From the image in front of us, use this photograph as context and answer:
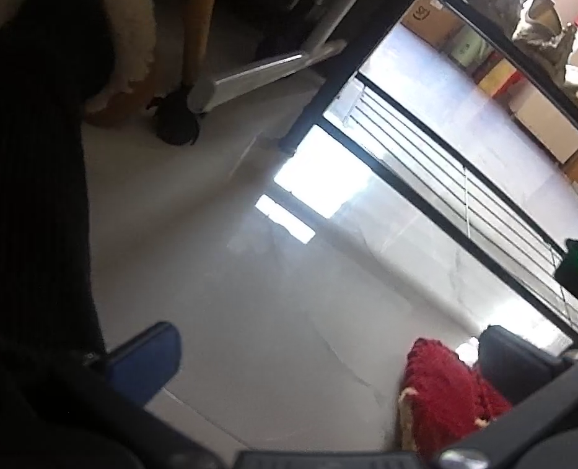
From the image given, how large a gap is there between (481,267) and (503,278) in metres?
0.100

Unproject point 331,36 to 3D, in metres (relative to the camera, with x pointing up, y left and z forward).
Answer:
(0.342, -0.070, 0.742)

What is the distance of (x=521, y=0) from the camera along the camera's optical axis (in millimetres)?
385

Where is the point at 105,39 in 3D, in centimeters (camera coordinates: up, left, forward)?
(15.0, 14.7, 31.7)

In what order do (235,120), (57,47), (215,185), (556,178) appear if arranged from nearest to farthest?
(57,47), (215,185), (235,120), (556,178)

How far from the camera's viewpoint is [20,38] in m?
0.228

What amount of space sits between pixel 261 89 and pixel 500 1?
33.6 centimetres

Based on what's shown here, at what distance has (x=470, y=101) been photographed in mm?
1891

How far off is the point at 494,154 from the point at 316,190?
1084 millimetres

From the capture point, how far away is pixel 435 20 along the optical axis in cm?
245.8

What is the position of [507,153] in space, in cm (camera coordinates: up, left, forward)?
(30.0, -80.6, 155.4)

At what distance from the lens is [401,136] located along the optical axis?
0.813 meters

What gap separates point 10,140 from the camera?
0.186 m

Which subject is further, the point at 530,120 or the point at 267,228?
the point at 530,120

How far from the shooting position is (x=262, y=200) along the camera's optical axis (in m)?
0.435

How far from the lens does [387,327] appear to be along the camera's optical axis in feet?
1.353

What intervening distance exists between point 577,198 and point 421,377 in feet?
7.347

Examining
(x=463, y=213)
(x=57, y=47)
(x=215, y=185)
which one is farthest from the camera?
(x=463, y=213)

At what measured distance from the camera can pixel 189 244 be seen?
0.343 m

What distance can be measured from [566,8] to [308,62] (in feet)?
9.216

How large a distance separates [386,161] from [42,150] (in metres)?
0.565

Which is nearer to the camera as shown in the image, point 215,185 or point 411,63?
point 215,185

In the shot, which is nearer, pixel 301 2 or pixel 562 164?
pixel 301 2
